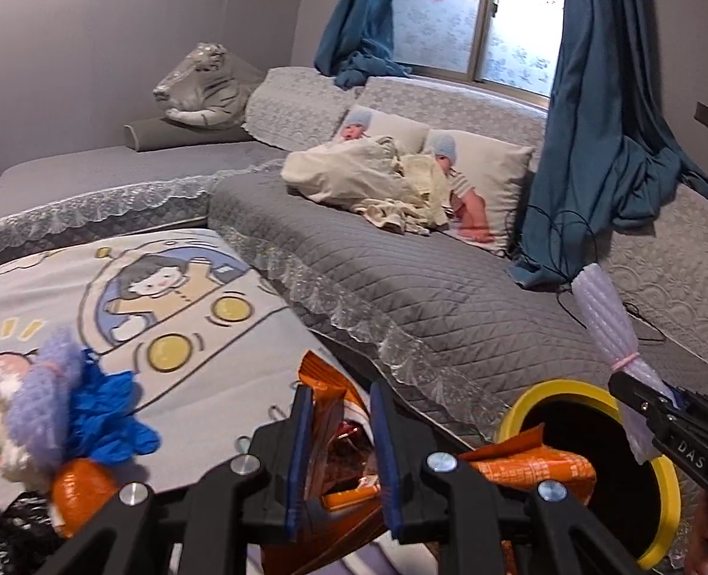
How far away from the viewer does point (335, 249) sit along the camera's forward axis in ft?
2.956

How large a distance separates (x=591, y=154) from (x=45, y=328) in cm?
138.0

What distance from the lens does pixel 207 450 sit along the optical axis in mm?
230

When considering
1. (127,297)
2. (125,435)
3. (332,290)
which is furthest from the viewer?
(332,290)

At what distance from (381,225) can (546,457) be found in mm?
946

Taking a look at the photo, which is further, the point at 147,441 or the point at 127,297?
the point at 127,297

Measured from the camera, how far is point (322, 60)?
1651 mm

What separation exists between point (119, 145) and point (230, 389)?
208.1cm

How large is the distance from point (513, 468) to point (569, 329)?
0.784m

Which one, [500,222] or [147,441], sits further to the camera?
[500,222]

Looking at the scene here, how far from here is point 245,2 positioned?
5.714 ft

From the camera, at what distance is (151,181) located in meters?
1.144

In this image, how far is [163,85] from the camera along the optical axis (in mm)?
1501

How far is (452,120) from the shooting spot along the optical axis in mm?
1287

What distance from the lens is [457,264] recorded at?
91.5 centimetres

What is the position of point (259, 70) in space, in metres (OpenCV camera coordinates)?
(-0.618, -1.479, 2.101)

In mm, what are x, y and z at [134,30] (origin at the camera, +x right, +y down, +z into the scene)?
(-1193, -1459, 1377)

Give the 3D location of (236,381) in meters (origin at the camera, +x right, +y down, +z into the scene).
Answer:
(-0.100, 0.080, 0.293)

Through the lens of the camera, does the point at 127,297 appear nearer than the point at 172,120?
Yes

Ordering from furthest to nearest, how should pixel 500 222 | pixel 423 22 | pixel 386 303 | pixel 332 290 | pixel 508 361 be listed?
pixel 423 22, pixel 500 222, pixel 332 290, pixel 386 303, pixel 508 361

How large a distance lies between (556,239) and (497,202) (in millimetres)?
222

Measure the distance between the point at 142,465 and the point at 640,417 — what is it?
1.120 ft

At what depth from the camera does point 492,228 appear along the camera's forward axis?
106.1 centimetres
